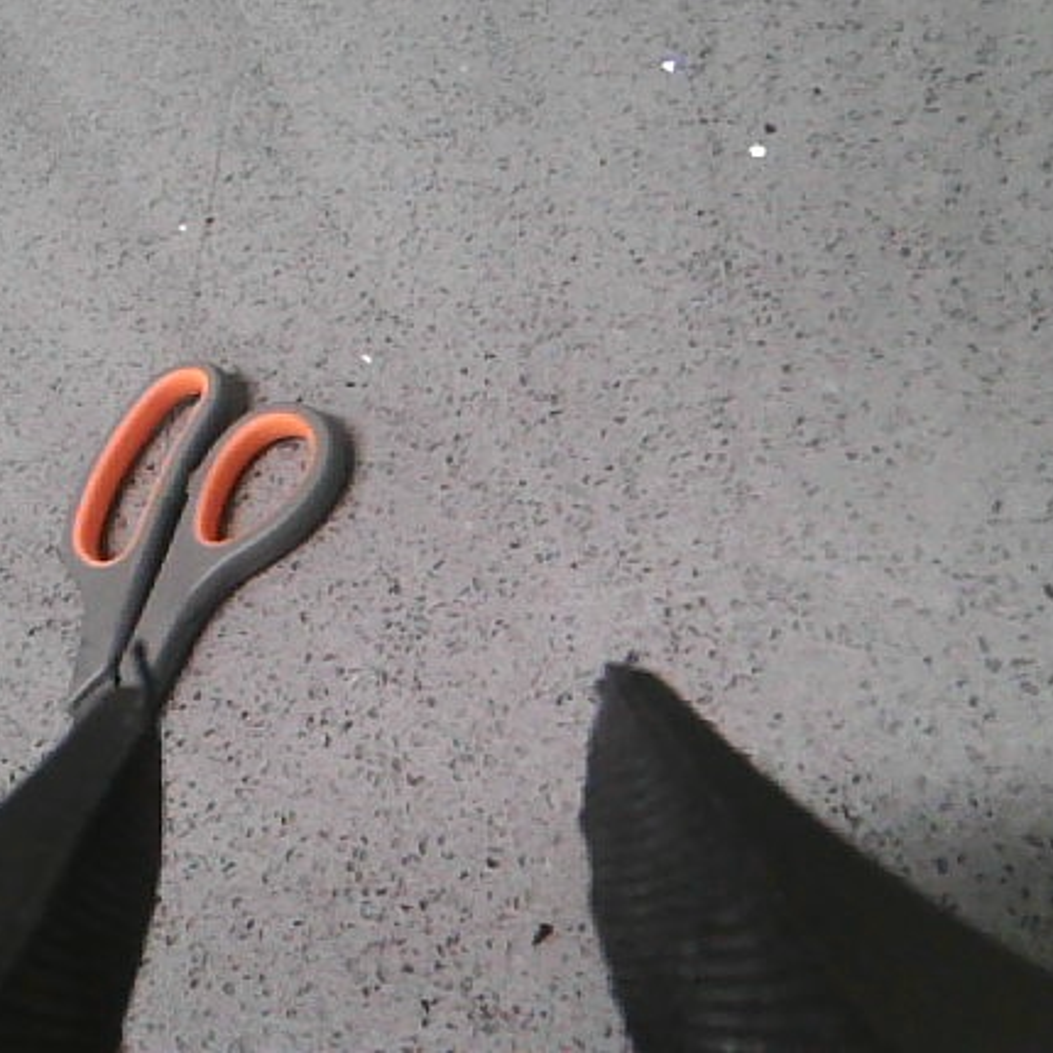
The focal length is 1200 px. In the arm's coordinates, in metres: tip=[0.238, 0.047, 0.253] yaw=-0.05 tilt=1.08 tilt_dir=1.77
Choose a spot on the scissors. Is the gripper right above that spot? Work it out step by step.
Scissors: at (187, 508)
Going straight down, the gripper lands at: (715, 1040)
Gap right in the picture: about -0.110 m
Gap up in the picture: about 0.138 m
Picture right, in the arm's axes = (cos(yaw), sin(yaw)) = (cos(-0.05), sin(-0.05)) = (0.999, -0.050)
Picture up, in the arm's axes = (-sin(yaw), cos(yaw)) = (0.050, 0.999)
Move = gap right * picture right + gap up * picture up = -0.110 * (0.999, -0.050) + 0.138 * (0.050, 0.999) = (-0.103, 0.143) m
New position = tip + move = (0.238, 0.047) + (-0.103, 0.143) = (0.135, 0.190) m
Distance to move = sqrt((-0.103)^2 + 0.143^2) = 0.176 m
Lined up (within 0.02 m)? 0.176 >= 0.02, so no
